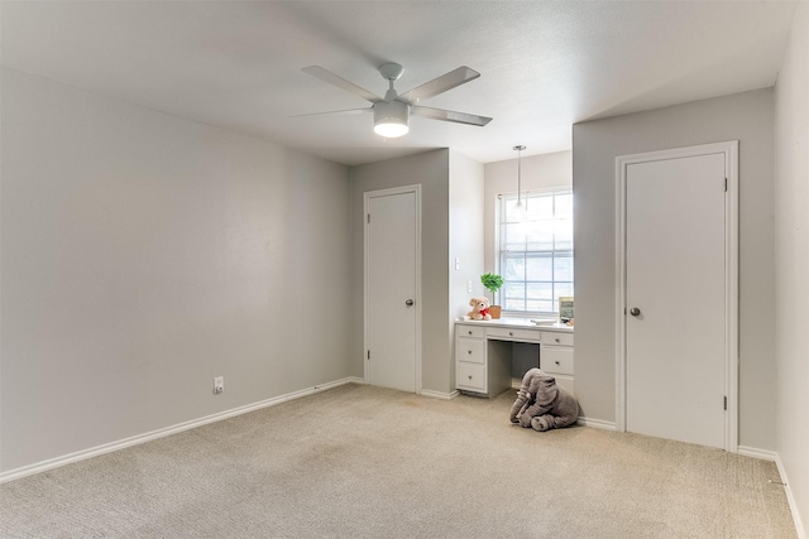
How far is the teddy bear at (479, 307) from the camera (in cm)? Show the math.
Edge pixels: (467, 314), (490, 314)
Real span ≈ 22.7 cm
Span in pixels = 490 − 467 = 23 px
Focal length ≈ 460 px
Depth = focal length × real span / span in pixels = 460 × 22.7 / 23 = 454.0 cm
